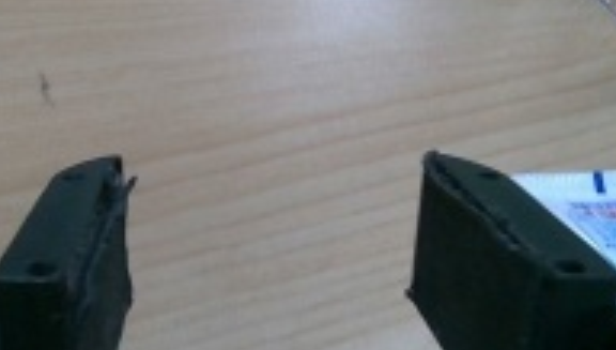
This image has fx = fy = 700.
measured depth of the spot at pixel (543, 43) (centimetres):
28.8
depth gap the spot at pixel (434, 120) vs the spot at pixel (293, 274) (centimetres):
5.0
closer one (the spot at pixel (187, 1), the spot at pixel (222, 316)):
spot at pixel (222, 316)
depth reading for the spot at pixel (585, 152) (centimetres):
25.2
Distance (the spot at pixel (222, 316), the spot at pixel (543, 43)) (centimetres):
17.7
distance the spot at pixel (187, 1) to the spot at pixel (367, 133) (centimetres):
9.0
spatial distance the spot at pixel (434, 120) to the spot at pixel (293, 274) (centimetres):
8.3
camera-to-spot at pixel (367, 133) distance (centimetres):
23.9
